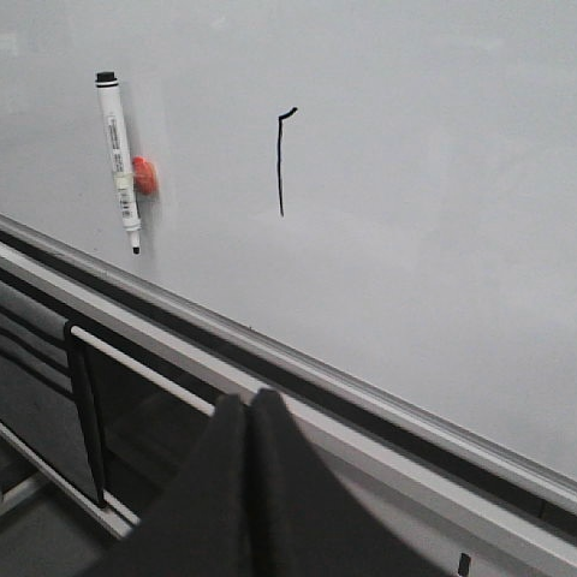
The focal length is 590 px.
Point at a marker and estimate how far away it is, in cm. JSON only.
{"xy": [107, 83], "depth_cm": 40.9}
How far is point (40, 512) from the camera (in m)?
1.313
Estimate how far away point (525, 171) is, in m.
0.266
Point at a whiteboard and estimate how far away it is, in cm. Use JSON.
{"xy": [444, 261], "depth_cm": 31.0}
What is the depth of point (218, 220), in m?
0.414
